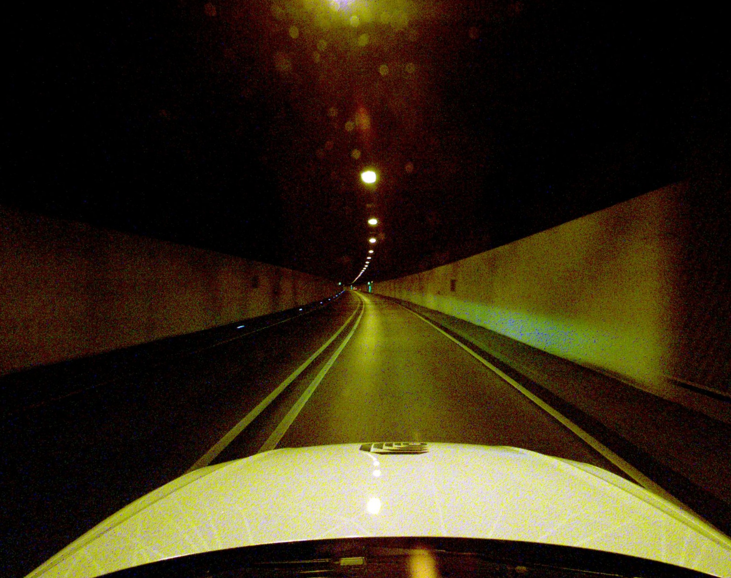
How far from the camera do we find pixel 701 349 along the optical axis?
4.19m

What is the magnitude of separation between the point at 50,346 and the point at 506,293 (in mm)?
10445

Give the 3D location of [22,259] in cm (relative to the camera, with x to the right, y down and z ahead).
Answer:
(-573, -49, 727)

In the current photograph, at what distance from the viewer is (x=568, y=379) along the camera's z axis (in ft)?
19.8

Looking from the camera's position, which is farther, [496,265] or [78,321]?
[496,265]

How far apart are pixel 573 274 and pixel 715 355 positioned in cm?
349

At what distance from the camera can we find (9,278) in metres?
7.07

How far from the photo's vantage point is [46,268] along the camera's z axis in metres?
7.78

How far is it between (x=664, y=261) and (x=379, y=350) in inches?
258

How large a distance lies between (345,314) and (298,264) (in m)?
8.87

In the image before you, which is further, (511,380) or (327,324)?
(327,324)

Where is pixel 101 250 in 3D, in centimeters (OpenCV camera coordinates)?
(-564, -81, 922)

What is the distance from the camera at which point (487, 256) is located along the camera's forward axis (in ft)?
45.1

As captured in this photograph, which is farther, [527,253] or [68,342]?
[527,253]

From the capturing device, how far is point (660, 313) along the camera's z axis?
4.96 m

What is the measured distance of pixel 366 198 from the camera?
50.5ft

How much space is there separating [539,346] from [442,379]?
321 cm

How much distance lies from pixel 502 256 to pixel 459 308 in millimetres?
6306

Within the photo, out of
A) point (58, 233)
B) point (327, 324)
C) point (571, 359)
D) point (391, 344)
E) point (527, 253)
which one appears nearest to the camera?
point (571, 359)

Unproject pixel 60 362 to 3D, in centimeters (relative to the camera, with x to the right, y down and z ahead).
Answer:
(-537, 128, 765)

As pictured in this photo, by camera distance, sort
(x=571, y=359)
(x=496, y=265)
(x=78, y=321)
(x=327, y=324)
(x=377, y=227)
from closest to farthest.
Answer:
(x=571, y=359) < (x=78, y=321) < (x=496, y=265) < (x=327, y=324) < (x=377, y=227)

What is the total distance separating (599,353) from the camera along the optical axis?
637 centimetres

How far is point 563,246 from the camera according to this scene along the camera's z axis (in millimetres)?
7839
